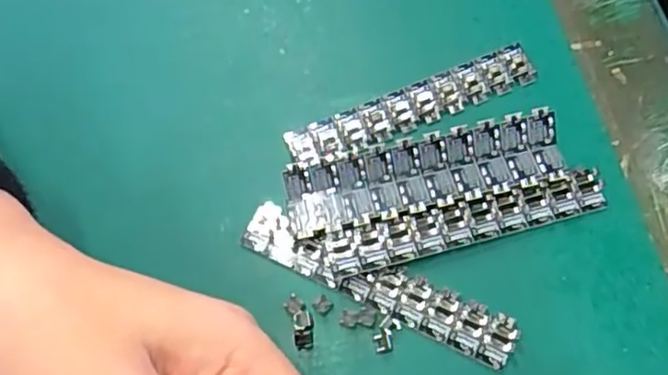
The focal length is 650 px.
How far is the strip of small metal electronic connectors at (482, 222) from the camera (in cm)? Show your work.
Opposite edges: (325, 253), (602, 189)
Real size ≈ 11.0 cm
Size in the image = √((602 − 325)² + (253 − 189)²) = 284 px
Depth = focal length × real size ÷ size in the image = 650 × 11.0 ÷ 284 = 25.2 cm
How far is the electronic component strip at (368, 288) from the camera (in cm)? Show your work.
Opposite edges: (247, 227), (512, 353)
Real size ≈ 11.1 cm
Size in the image = √((512 − 247)² + (353 − 227)²) = 293 px
Depth = focal length × real size ÷ size in the image = 650 × 11.1 ÷ 293 = 24.6 cm
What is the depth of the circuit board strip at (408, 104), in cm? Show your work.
Opposite edges: (290, 155), (529, 61)
Real size ≈ 10.7 cm
Size in the image = √((529 − 290)² + (155 − 61)²) = 257 px
Depth = focal length × real size ÷ size in the image = 650 × 10.7 ÷ 257 = 27.1 cm
